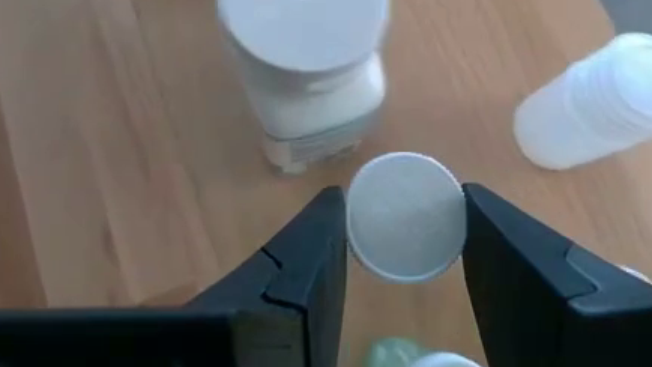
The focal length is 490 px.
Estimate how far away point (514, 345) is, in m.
0.07
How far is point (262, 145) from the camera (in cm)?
18.3
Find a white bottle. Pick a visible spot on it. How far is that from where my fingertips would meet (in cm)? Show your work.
Where the fingertips would meet: pixel (406, 204), depth ≈ 10.9 cm
White bottle: pixel (622, 97), depth ≈ 14.4 cm
Ahead = object depth − fingertip depth = 14.4 − 10.9 = 3.5 cm
Right of the fingertips ≈ 6.8 cm
Down from the fingertips ≈ -2.6 cm
Straight-line distance = √(ahead² + right² + down²) = √(3.5² + 6.8² + (-2.6)²) = 8.1 cm
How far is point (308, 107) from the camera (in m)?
0.12
